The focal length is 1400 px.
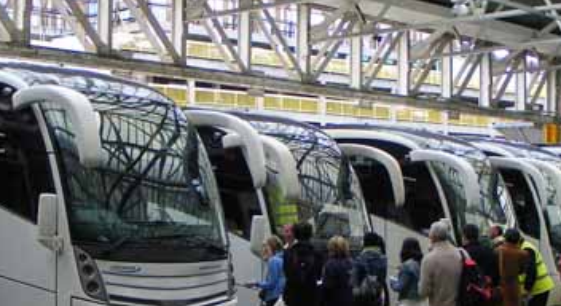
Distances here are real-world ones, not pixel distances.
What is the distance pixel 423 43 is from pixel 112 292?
74.2 feet

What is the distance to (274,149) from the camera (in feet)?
46.3

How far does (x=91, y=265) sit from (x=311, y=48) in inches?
779

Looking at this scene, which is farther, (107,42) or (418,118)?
(418,118)

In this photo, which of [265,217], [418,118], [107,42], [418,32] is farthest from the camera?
[418,118]

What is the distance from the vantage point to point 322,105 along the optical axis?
37.2 meters

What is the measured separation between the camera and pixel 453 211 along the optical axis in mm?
18544

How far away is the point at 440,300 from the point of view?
11.2 meters

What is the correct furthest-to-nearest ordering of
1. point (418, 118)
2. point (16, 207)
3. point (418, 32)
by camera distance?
point (418, 118)
point (418, 32)
point (16, 207)

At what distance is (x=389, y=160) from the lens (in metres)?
17.1

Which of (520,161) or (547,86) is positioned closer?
(520,161)

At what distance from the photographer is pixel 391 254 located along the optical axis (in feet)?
60.3

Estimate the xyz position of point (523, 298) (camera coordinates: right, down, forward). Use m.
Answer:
(2.83, 1.70, 16.43)

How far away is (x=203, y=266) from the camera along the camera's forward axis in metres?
12.2

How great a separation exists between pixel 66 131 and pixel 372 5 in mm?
18743

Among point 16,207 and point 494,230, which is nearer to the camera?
point 16,207

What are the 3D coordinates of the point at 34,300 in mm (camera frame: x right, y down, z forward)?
(-2001, 1198, 11326)

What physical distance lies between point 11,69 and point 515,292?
19.9 feet

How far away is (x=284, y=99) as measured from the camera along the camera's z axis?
36.8m

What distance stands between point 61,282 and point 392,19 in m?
21.2

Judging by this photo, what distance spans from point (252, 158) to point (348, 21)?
17646mm

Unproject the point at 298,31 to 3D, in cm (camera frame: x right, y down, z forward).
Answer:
(38, -252, 2889)

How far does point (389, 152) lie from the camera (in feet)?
62.9
